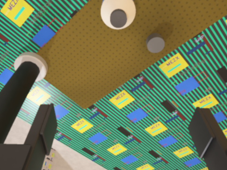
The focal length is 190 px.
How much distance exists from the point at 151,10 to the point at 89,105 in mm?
359

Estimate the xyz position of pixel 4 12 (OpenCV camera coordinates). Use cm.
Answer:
(-26.9, -18.0, 46.5)

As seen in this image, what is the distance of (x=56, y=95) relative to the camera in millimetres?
627

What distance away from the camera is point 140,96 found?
627 millimetres

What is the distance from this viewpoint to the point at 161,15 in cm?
46.8

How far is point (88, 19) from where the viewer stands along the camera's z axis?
0.473 metres

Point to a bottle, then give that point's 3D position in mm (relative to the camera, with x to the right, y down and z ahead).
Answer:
[118,7], at (8, -139, 339)

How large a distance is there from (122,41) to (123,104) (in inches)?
9.20

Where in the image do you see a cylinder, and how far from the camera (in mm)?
[155,43], 483 mm

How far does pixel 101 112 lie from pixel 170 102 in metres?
0.240

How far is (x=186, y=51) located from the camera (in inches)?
20.81

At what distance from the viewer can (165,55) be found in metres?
0.537

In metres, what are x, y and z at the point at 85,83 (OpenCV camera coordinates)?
(-0.088, -0.005, 0.594)

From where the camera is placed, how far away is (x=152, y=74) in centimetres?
57.4

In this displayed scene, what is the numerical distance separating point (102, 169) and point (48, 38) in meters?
2.387

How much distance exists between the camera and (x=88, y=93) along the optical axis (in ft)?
2.029

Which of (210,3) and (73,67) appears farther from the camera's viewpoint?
(73,67)
